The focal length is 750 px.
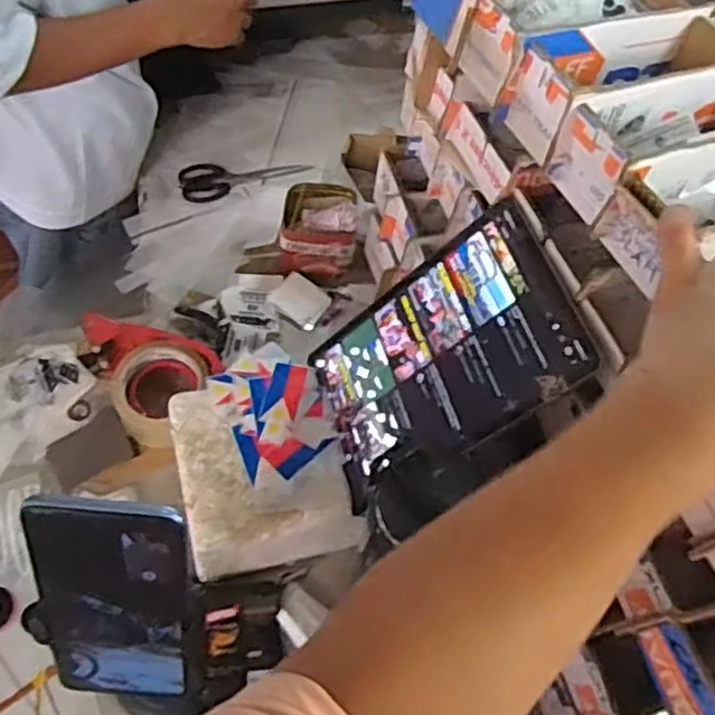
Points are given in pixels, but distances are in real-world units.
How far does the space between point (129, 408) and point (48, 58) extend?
359mm

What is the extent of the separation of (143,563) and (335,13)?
3.739 feet

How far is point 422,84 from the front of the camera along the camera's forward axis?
0.69 meters

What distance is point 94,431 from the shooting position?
0.79 metres

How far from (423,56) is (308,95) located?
480 millimetres

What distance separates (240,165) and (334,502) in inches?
23.35

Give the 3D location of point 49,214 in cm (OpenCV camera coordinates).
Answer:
(-38.9, -18.2, 91.0)

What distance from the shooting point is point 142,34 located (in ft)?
2.54

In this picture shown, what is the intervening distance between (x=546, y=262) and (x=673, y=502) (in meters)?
0.28

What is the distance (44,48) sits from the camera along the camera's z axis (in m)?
0.69

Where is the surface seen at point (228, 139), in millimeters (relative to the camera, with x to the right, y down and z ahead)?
(-195, -331, 1092)

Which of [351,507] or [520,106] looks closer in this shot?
[520,106]

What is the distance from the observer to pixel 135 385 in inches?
30.18

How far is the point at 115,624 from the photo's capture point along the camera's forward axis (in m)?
0.40

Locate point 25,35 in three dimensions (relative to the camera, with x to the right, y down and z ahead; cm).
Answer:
(-31.7, -30.7, 66.9)

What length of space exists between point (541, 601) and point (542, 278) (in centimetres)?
29.2

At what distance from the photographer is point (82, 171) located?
2.921 feet

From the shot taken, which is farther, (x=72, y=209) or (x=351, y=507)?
(x=72, y=209)

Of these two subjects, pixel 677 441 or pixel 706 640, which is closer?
pixel 677 441

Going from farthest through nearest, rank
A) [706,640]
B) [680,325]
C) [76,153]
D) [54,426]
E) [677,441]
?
[76,153]
[54,426]
[706,640]
[680,325]
[677,441]

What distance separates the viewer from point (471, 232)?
0.62m

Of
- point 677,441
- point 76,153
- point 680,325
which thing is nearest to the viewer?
point 677,441

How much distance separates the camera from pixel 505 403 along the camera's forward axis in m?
0.56
